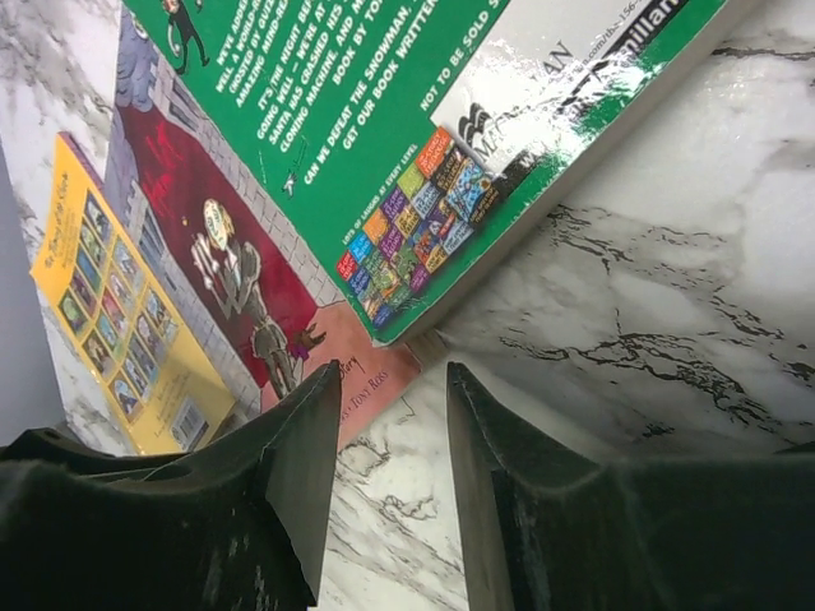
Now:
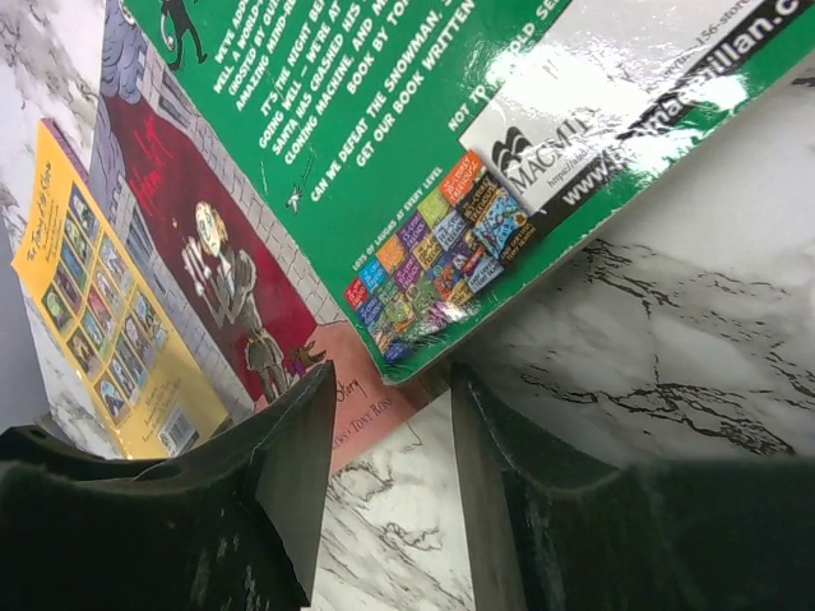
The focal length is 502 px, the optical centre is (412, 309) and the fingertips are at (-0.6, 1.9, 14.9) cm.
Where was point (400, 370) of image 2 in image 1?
[388, 333]
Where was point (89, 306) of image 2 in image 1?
[104, 308]
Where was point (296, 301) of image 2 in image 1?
[298, 287]
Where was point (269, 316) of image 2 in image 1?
[273, 304]
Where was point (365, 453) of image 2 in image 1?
[363, 429]
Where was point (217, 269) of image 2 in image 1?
[224, 262]
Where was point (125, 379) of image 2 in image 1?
[138, 377]
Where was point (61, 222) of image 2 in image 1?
[77, 229]
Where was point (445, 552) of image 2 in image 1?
[440, 520]
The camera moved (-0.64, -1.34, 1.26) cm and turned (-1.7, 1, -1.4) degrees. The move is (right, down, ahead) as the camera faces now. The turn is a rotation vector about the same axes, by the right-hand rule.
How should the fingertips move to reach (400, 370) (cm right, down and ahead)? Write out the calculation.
Match in image 1: (388, 333)
Lens distortion: small
Corrected for the turn = (388, 333) rotated by (1.7, -1, 1.4) degrees = (379, 317)
Disparity in y = 317 - 370 = -53 px
Pixels from centre = 317 - 309 = 8 px
Depth = (focal length * move down - pixels from centre * move ahead) / disparity = (502 * (-1.34) - 8 * 1.26) / (-53) = (-672.68 - 10.08) / (-53) = -682.76 / (-53) = 12.9 cm
Right of the camera = (x - centre x) * depth / focal length = (400 - 412) * 12.9 / 502 = -0.3 cm
Down from the camera = (y - centre y) * depth / focal length = (370 - 309) * 12.9 / 502 = 1.6 cm
Offset = (right, down, depth) - fingertips = (-0.3, 1.6, 12.9) - (-0.6, 1.9, 14.9) = (0.3, -0.3, -2.0) cm
Between the fingers? maybe
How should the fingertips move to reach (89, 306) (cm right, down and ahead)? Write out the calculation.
Match in image 1: (104, 308)
Lens distortion: small
Corrected for the turn = (104, 308) rotated by (1.7, -1, 1.4) degrees = (92, 285)
Disparity in y = 285 - 306 = -21 px
Pixels from centre = 285 - 309 = -24 px
Depth = (focal length * move down - pixels from centre * move ahead) / disparity = (502 * (-1.34) - (-24) * 1.26) / (-21) = (-672.68 - (-30.24)) / (-21) = -642.44 / (-21) = 30.6 cm
Right of the camera ~ -19.9 cm
Down from the camera ~ -0.2 cm
Offset = (right, down, depth) - fingertips = (-19.9, -0.2, 30.6) - (-0.6, 1.9, 14.9) = (-19.3, -2.1, 15.7) cm
Between the fingers? no
